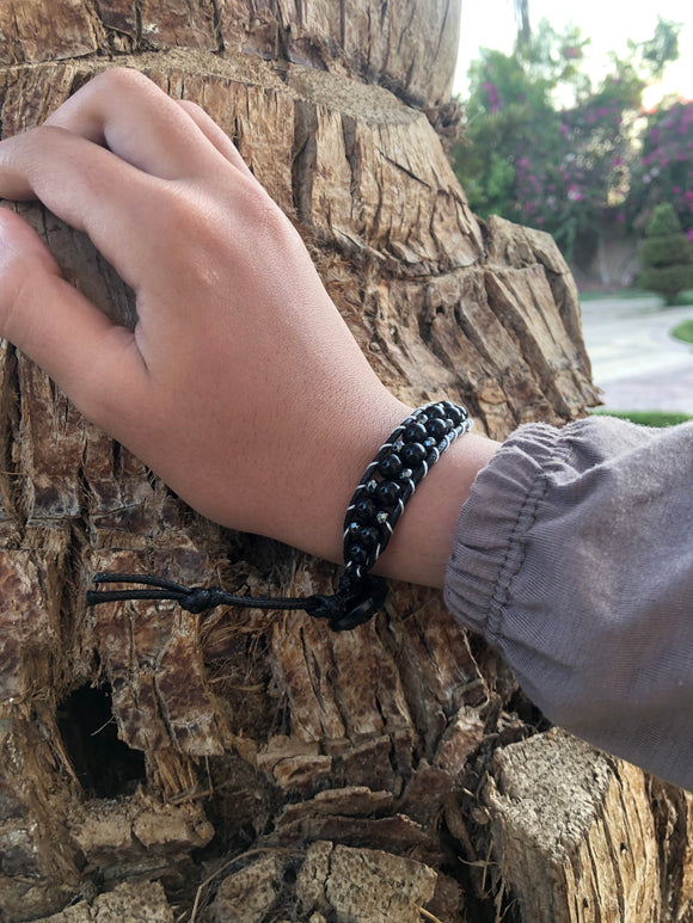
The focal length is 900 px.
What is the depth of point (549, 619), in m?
0.249
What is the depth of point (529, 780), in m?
0.303
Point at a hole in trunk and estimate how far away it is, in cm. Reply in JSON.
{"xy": [98, 744], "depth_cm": 32.9}
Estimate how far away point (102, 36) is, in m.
0.336
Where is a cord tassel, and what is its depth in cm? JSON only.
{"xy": [209, 598], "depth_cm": 28.8}
